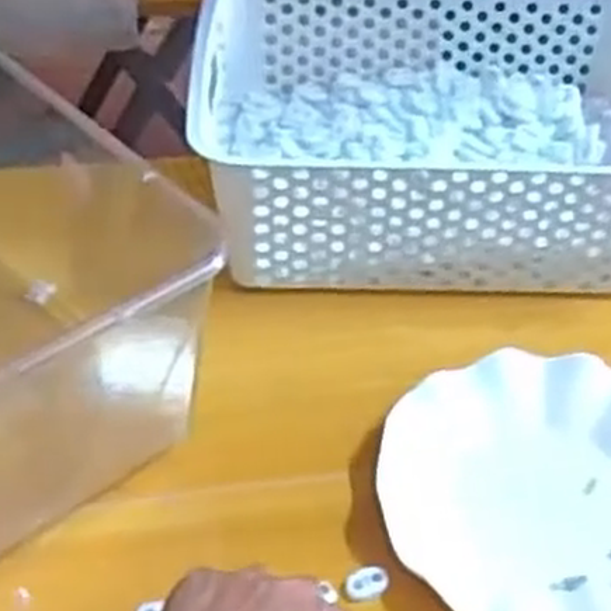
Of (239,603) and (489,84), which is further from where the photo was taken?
(489,84)

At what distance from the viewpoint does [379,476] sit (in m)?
0.570

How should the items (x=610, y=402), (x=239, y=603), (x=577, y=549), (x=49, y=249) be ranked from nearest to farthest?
(x=239, y=603), (x=577, y=549), (x=610, y=402), (x=49, y=249)

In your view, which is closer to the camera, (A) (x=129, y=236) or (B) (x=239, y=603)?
(B) (x=239, y=603)

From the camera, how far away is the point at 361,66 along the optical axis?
78.0 cm

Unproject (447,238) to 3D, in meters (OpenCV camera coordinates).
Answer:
(0.086, -0.041, 0.659)

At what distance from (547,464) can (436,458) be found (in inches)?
2.53

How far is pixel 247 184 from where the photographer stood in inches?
24.75

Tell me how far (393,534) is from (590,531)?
0.360 ft

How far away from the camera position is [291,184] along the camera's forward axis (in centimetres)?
62.5

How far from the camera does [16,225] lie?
721 millimetres

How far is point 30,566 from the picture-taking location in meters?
0.557

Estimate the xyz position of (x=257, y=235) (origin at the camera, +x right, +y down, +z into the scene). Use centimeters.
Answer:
(-2.8, -4.2, 65.8)

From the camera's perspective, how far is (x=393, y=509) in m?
0.555

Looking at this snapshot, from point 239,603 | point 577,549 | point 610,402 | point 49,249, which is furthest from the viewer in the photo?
point 49,249

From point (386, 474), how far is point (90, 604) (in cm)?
16.3

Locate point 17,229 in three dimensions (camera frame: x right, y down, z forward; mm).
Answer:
(-183, -48, 717)

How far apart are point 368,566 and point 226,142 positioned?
32.8 cm

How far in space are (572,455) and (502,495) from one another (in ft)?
0.169

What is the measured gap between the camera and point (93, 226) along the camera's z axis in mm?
727

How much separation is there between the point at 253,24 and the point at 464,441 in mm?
339

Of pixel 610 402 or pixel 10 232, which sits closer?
pixel 610 402

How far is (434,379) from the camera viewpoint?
0.612 metres
